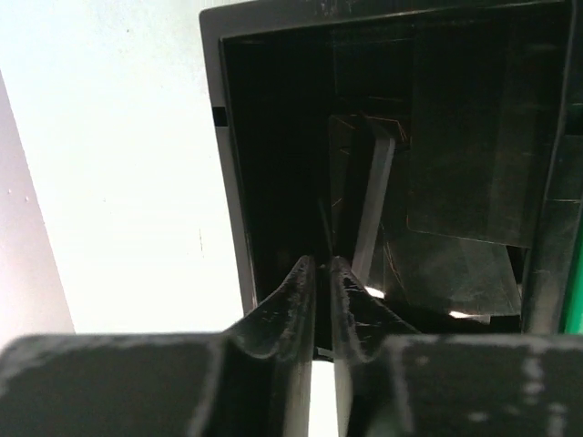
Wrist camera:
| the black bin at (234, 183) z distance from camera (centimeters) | 15.2 |
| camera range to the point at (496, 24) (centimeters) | 13.6 |
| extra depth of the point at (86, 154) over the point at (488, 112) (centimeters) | 20.9 |
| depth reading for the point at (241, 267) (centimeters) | 16.7 |
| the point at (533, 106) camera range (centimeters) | 14.0 |
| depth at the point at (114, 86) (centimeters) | 30.3 |
